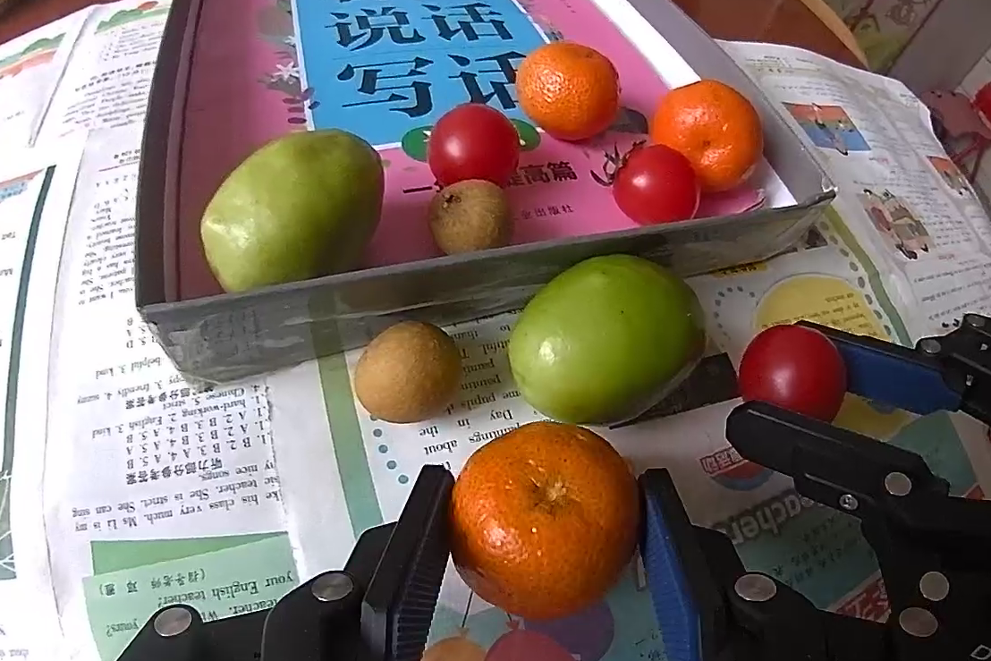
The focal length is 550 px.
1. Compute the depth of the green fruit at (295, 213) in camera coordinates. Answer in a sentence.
I'd estimate 110 millimetres.
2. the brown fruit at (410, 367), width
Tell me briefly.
Approximately 26 millimetres.
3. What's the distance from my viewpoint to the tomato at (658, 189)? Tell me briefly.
168 millimetres.
